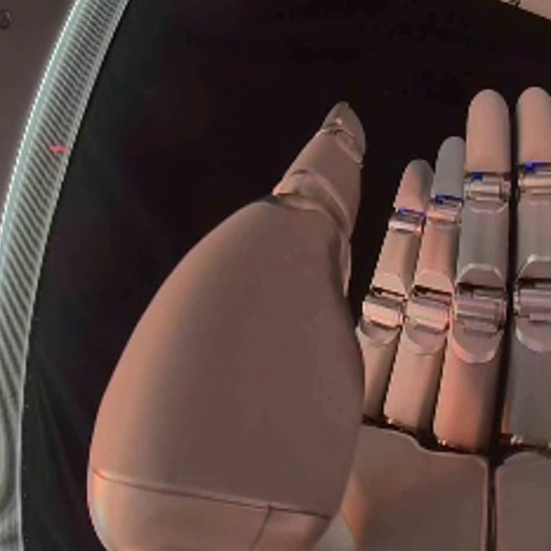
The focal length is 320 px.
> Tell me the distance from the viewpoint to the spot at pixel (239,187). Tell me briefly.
The spot at pixel (239,187) has a depth from the camera of 0.723 m.
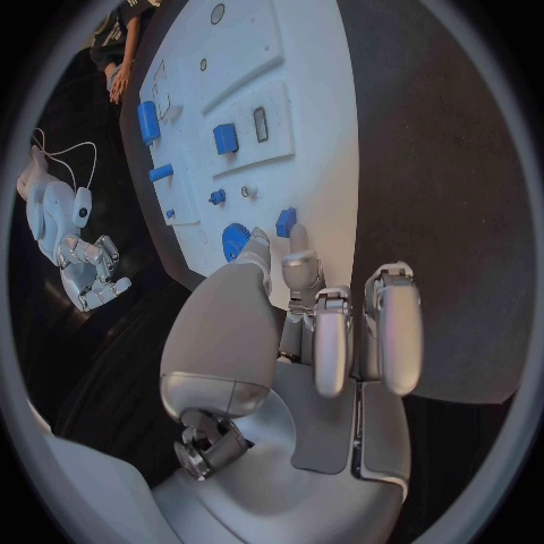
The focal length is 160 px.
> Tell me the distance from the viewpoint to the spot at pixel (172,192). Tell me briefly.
The spot at pixel (172,192) has a depth from the camera of 0.240 m.
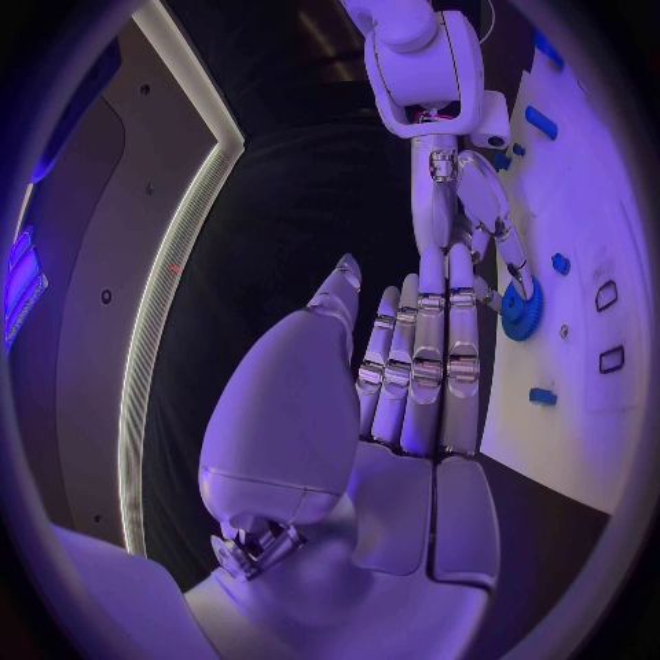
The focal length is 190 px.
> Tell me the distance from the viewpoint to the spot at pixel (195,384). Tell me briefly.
The spot at pixel (195,384) has a depth from the camera of 0.799 m.
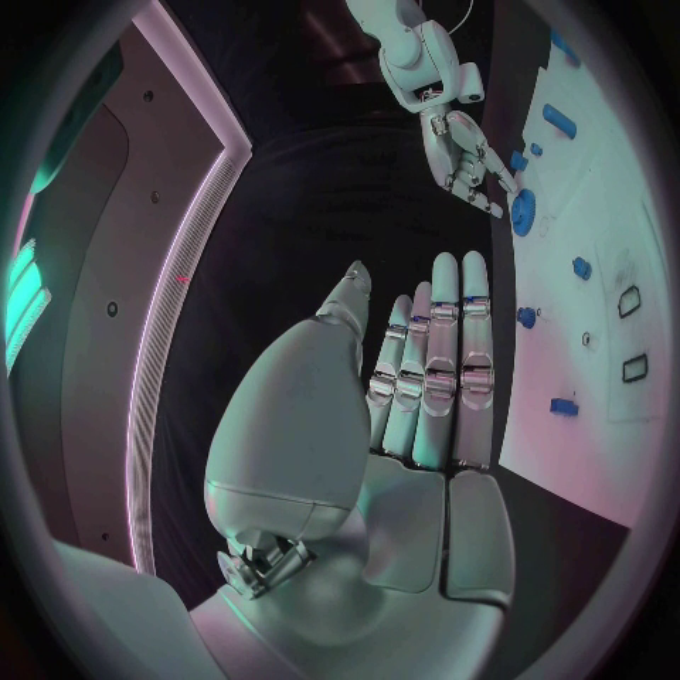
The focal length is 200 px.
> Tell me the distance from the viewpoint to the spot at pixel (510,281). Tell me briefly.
The spot at pixel (510,281) has a depth from the camera of 0.234 m.
